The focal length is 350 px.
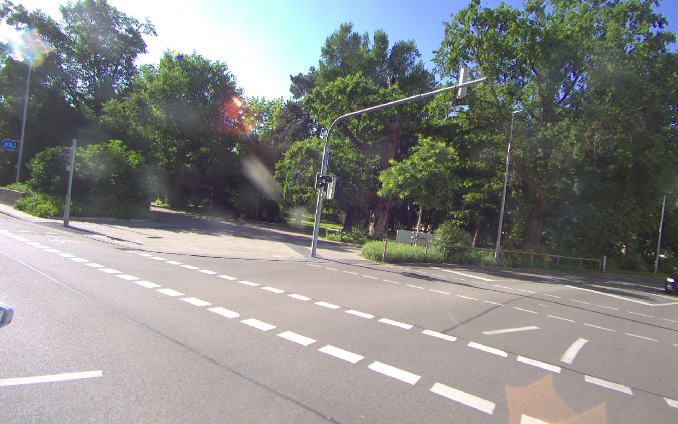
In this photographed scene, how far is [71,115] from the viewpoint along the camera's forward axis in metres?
23.4

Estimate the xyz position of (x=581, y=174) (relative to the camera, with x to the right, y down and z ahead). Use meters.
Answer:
(16.05, -3.01, 23.24)

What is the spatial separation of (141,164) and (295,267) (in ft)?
48.2

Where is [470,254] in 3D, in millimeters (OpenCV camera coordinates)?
(7270, 1764, 19424)

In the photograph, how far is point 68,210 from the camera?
46.4 feet

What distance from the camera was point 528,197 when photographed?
26906mm

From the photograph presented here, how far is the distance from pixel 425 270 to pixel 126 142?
2045 centimetres

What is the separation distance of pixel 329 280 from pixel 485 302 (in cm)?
381

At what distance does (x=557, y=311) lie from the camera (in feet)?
27.7

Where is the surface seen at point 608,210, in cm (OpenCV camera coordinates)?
(1897, -75, 2462)

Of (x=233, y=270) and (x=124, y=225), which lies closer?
(x=233, y=270)

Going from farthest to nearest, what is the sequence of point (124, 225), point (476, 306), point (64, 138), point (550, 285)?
1. point (64, 138)
2. point (124, 225)
3. point (550, 285)
4. point (476, 306)

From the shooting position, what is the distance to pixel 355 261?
45.4ft

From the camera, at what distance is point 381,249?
50.6 feet

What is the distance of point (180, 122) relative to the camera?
3789cm

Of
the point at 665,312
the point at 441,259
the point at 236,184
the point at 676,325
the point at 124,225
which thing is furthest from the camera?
the point at 236,184

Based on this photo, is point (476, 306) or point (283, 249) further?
point (283, 249)

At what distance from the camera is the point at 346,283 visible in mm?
8831

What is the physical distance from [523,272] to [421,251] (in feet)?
20.6

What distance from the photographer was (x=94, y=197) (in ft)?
63.2

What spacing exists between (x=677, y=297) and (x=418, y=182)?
12.1 metres

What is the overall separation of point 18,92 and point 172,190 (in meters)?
20.2

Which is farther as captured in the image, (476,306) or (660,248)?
(660,248)
